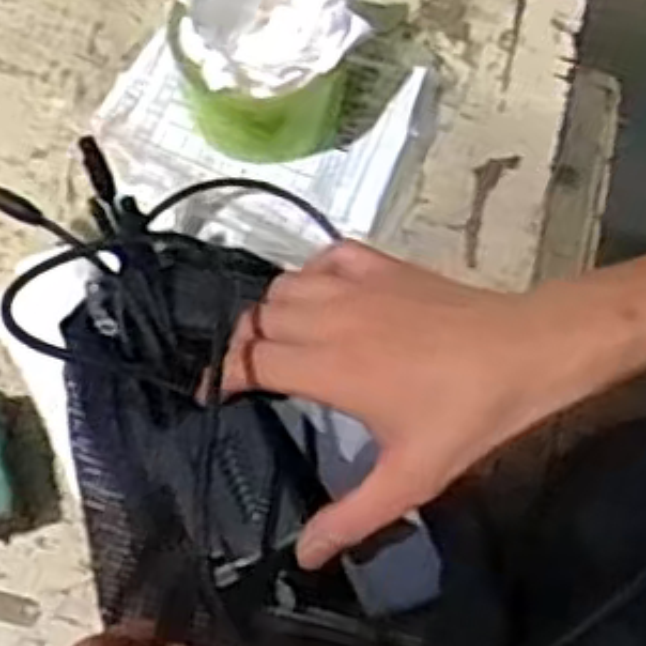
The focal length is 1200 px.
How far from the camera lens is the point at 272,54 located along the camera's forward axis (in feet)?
2.025

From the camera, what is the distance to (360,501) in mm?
480

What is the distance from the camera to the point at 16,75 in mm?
670

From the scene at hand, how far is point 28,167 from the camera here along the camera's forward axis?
2.146ft

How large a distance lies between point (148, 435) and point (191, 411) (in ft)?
0.081

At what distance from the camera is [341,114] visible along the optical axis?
26.20 inches

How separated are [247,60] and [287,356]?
0.638ft

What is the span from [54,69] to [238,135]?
11.4 centimetres

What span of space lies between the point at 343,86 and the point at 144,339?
0.191 m

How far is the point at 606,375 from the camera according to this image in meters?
0.459

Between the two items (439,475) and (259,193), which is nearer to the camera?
(439,475)

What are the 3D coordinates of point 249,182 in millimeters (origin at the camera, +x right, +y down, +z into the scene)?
(-40, -76, 645)

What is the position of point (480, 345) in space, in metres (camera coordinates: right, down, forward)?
(0.062, 0.009, 0.474)

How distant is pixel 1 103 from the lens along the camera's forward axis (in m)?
0.663

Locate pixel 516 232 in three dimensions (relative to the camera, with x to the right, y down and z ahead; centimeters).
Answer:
(10.6, -5.0, 65.7)

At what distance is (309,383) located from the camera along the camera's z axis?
0.482m

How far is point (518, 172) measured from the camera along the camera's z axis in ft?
2.183

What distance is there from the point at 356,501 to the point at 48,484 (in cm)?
20.5

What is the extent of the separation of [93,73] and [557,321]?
336mm
